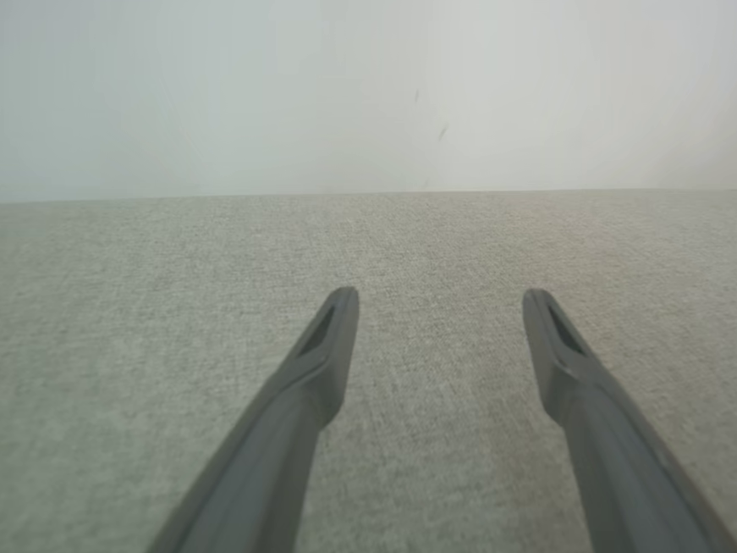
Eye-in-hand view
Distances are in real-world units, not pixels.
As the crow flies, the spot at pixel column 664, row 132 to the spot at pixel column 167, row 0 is 606mm.
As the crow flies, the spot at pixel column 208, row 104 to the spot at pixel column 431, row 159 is 231mm.
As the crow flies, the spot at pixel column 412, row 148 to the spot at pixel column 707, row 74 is 435mm.
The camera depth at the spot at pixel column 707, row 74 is 493mm.
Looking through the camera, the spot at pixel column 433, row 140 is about 456mm away.
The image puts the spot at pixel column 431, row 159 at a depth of 469mm.
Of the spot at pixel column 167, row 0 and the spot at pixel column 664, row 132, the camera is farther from the spot at pixel column 664, row 132.
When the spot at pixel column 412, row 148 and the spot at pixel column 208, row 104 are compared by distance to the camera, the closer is the spot at pixel column 208, row 104.
